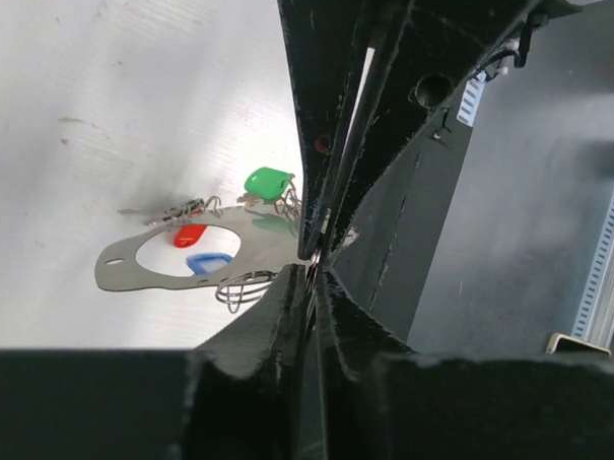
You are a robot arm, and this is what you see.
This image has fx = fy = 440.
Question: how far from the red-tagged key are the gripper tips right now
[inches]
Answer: About 9.6 in.

